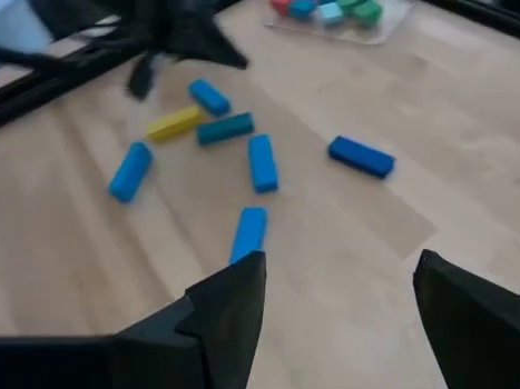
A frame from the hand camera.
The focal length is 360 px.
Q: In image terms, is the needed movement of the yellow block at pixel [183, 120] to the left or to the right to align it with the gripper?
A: right
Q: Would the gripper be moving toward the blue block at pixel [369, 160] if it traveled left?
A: No.
